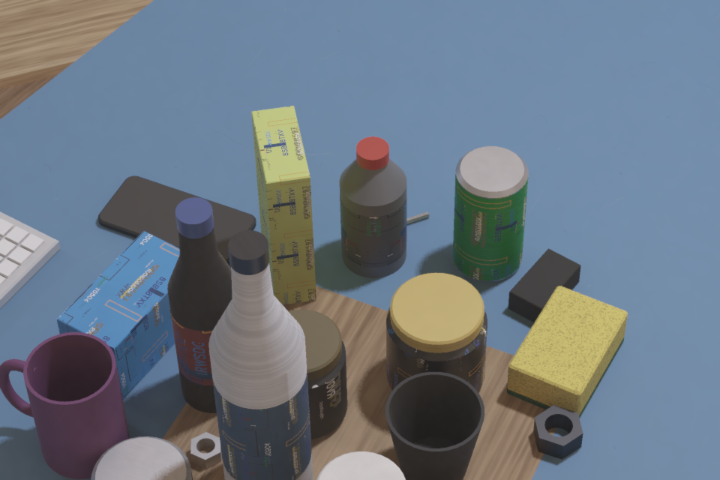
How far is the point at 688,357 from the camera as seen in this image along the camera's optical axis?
5.436 ft

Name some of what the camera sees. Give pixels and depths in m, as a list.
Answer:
- nut (202, 443): 1.592 m
- bottle (373, 211): 1.659 m

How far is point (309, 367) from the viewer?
153.0cm

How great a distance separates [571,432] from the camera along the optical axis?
1577 millimetres

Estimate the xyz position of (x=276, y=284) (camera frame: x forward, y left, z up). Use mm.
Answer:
(1682, 77, -41)

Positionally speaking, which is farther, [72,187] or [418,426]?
[72,187]

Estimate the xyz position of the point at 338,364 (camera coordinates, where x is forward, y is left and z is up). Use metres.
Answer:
(1.554, 0.018, -0.106)

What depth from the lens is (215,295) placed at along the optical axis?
1516mm

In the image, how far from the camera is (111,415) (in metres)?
1.54

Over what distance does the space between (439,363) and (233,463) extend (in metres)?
0.20

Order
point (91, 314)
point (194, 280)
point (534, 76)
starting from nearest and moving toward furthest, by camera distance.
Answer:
point (194, 280)
point (91, 314)
point (534, 76)

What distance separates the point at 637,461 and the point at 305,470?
0.954 ft

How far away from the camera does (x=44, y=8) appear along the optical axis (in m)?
2.68

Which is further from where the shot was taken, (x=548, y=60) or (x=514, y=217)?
(x=548, y=60)

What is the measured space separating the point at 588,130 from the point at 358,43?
0.892 feet

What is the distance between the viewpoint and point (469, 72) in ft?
6.30

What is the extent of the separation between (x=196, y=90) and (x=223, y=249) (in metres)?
0.24

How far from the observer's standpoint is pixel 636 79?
1.91m
